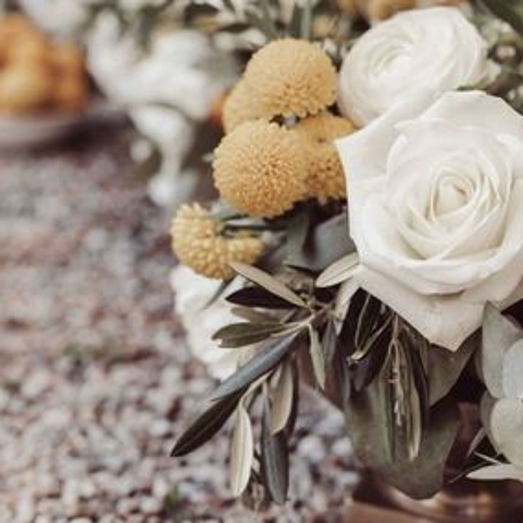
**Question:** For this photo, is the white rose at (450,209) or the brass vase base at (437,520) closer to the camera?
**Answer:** The white rose

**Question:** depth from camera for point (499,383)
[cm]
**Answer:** Roughly 68.7 cm

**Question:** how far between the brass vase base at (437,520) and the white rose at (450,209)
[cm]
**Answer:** Roughly 18.8 cm

